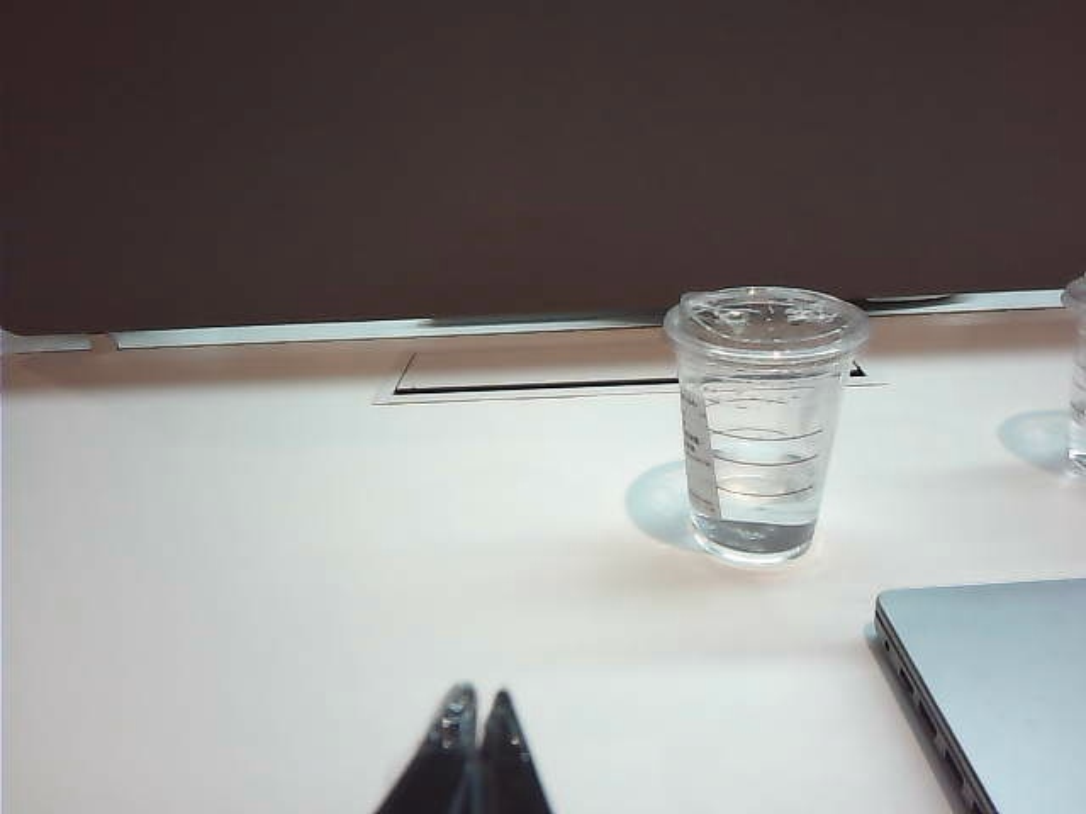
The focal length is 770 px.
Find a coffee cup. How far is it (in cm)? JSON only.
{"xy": [764, 426], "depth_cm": 35.9}
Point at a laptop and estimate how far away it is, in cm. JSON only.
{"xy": [1002, 680], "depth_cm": 29.1}
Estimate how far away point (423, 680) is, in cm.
34.3
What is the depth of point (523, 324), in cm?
76.9
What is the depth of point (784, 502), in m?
0.385
